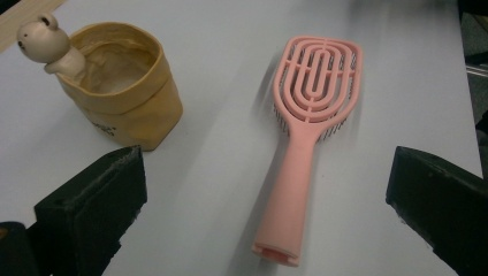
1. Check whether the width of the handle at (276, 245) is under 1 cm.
No.
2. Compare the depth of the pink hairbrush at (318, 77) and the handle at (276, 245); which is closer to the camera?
It's the handle.
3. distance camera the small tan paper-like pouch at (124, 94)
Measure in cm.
That's 15.8 cm.
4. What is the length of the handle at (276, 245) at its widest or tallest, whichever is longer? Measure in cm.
Somewhere around 9.3 cm.
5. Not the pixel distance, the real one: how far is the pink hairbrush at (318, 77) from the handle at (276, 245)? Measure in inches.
Roughly 6.0 in in a straight line.
